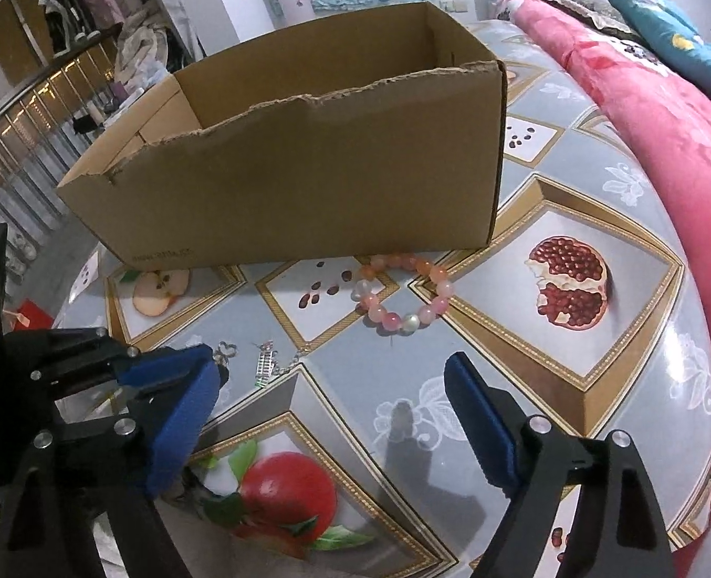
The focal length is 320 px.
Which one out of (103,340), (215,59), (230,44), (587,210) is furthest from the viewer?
(230,44)

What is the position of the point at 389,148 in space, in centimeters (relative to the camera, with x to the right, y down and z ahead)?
(1.6, -6.1, 13.2)

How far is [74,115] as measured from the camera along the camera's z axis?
1478 mm

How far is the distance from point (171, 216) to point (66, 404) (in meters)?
0.202

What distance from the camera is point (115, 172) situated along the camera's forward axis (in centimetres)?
14.3

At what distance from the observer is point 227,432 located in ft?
0.510

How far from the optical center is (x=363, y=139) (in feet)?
0.423

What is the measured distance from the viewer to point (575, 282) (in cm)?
15.1

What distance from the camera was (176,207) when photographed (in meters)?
0.170

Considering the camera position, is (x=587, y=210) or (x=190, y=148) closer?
(x=190, y=148)

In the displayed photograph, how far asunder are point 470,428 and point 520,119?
0.276 meters

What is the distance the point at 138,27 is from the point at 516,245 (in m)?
2.453

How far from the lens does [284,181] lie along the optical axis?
15.1 cm

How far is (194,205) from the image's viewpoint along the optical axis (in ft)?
0.552

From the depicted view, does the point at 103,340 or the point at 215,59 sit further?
the point at 215,59

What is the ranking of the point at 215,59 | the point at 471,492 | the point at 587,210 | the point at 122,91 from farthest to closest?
1. the point at 122,91
2. the point at 215,59
3. the point at 587,210
4. the point at 471,492

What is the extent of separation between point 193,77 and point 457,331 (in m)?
0.376

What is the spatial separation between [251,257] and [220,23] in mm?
1951

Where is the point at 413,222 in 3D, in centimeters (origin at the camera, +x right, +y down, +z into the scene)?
(3.2, -3.6, 17.2)

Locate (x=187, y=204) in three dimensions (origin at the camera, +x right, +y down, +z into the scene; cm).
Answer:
(-9.9, -5.0, 16.8)

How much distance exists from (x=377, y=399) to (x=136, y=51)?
2.302 meters

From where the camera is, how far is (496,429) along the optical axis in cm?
7.3

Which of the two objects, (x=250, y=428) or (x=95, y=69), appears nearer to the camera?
(x=250, y=428)
